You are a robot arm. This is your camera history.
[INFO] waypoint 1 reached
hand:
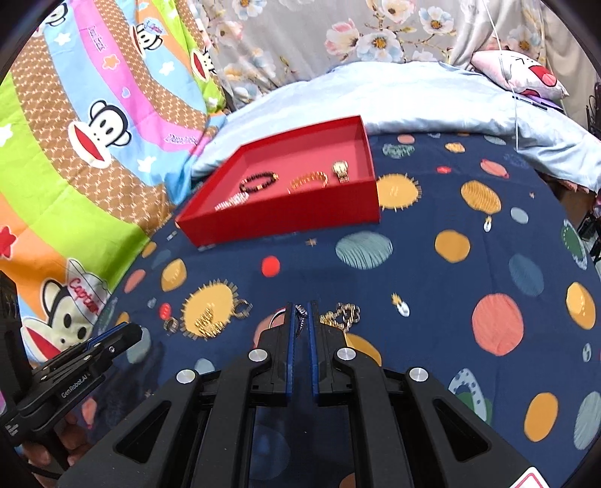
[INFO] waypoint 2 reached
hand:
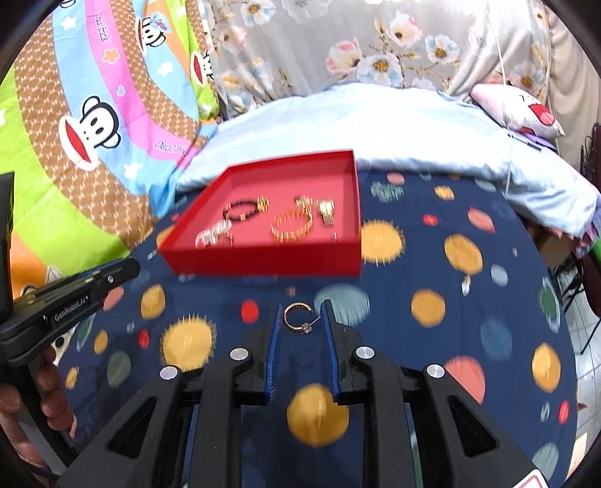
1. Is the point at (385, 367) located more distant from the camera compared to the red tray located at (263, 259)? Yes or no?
No
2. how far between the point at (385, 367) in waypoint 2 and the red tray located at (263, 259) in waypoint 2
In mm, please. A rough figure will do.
175 millimetres
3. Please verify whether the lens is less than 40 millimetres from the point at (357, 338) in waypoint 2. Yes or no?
No
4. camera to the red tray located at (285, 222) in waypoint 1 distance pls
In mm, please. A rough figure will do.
235 millimetres
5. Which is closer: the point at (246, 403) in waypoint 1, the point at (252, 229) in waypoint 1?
The point at (246, 403) in waypoint 1
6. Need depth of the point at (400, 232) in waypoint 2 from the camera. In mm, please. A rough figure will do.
264 millimetres
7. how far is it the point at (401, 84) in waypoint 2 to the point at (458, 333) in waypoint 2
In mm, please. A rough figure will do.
1137 millimetres
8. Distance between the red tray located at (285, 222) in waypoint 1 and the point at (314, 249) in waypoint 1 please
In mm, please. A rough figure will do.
43 millimetres
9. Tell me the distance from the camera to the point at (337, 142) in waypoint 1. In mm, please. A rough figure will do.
383 millimetres
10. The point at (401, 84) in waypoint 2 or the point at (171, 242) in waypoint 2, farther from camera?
The point at (401, 84) in waypoint 2
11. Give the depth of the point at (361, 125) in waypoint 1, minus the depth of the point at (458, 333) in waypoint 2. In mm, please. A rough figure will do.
171 millimetres
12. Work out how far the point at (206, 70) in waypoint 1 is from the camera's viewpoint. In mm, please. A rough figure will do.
740 millimetres
